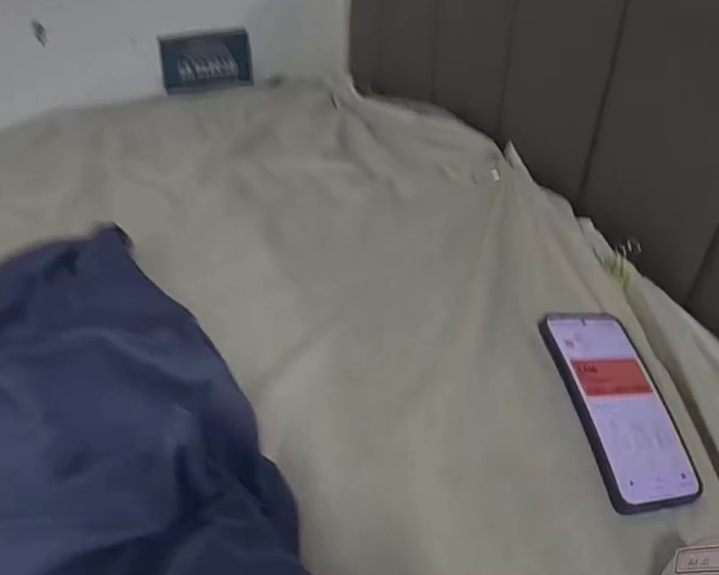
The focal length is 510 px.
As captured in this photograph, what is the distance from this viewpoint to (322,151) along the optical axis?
619 millimetres

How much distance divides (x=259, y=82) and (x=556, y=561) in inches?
39.64

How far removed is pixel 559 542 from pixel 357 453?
12.9 centimetres

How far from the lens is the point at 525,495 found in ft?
0.921

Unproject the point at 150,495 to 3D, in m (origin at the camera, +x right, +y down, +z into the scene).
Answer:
(-0.100, 0.102, 0.224)

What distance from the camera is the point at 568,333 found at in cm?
38.9

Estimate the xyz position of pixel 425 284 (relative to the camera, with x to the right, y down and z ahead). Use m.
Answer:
(0.052, -0.003, 0.415)

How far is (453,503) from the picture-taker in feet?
0.884

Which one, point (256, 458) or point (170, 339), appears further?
point (170, 339)

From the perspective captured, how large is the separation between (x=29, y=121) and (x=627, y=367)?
1003mm

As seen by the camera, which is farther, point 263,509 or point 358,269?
point 358,269

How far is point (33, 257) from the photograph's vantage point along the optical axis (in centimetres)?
36.1

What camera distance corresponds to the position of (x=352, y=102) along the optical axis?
0.758 metres

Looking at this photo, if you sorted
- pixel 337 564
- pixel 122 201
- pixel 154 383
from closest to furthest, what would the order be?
pixel 337 564
pixel 154 383
pixel 122 201

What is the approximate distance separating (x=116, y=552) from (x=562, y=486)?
0.841 feet

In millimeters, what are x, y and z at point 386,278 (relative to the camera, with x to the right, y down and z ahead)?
(22, -8, 417)

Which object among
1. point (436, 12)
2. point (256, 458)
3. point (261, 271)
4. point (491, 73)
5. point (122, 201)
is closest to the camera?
point (256, 458)

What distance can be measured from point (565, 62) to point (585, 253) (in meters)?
0.202

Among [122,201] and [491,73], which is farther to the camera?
[491,73]

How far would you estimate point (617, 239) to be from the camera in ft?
1.573

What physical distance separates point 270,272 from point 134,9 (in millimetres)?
752

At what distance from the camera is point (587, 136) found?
49.6cm

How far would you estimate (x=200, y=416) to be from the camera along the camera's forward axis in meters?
0.266
